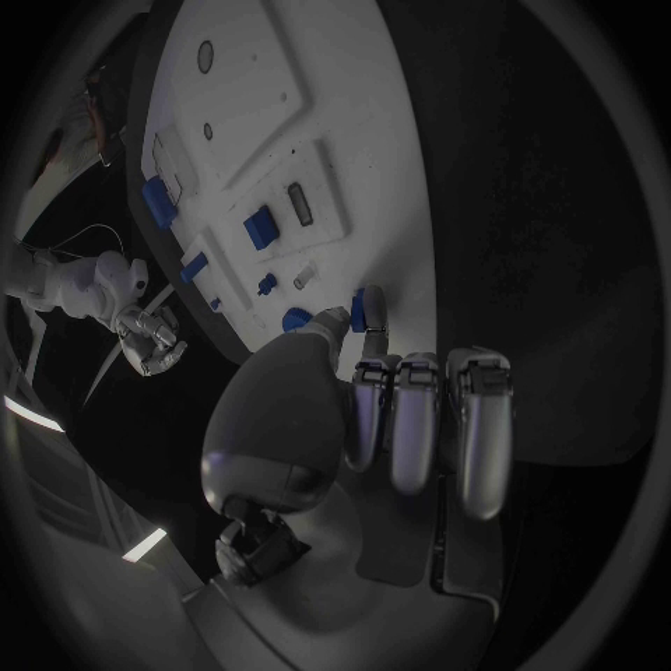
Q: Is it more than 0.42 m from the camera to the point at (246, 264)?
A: no
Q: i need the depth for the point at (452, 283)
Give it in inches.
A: 4.4 in
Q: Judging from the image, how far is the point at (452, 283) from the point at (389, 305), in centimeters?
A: 5.0 cm
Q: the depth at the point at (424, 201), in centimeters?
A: 8.6 cm
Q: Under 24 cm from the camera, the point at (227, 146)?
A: yes
